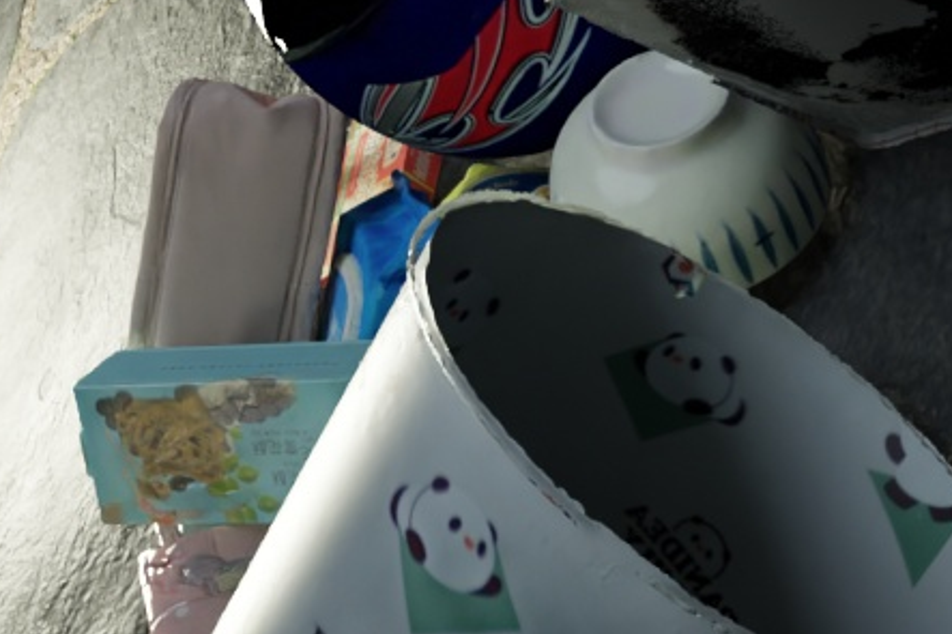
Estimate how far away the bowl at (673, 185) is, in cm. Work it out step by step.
Endpoints: (574, 109), (823, 224)
True size ≈ 11.3 cm
Size in pixels = √((823 - 574)² + (224 - 109)²) = 274 px
Focal length ≈ 1970 px
Depth = focal length × true size / size in pixels = 1970 × 11.3 / 274 = 81.2 cm
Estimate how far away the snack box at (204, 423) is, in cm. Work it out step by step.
Endpoints: (74, 391), (350, 379)
True size ≈ 13.1 cm
Size in pixels = √((350 - 74)² + (391 - 379)²) = 276 px
Depth = focal length × true size / size in pixels = 1970 × 13.1 / 276 = 93.5 cm
